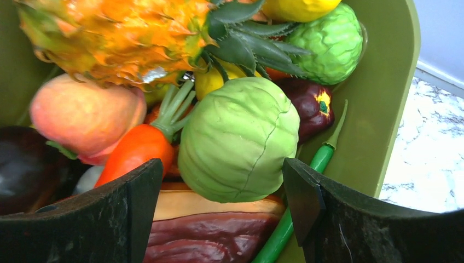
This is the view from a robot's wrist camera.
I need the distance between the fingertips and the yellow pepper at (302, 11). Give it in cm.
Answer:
approx. 12.5 cm
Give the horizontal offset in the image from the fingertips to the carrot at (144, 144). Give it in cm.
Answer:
left: 5.6 cm
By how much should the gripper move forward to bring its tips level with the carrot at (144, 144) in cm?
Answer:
approx. 1.9 cm
